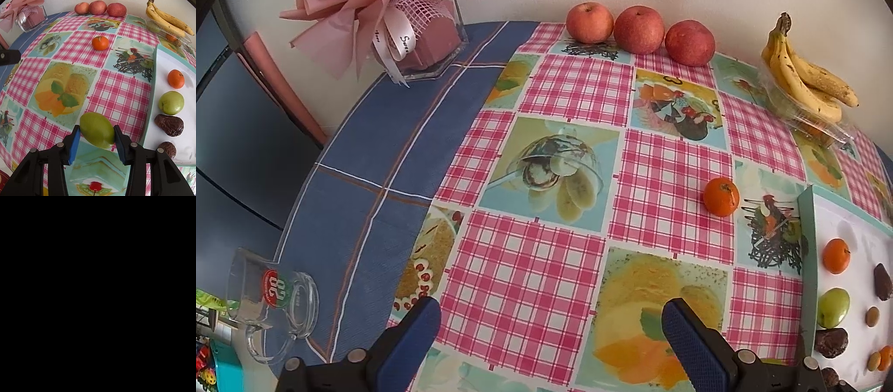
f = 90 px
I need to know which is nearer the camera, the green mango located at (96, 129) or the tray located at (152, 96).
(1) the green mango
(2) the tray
1
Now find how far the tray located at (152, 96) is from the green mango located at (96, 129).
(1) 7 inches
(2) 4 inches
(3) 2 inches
2
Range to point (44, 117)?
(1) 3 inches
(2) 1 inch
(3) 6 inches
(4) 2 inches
3
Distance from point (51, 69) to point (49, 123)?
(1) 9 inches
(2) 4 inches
2
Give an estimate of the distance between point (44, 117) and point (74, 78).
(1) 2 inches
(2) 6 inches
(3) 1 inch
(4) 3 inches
4
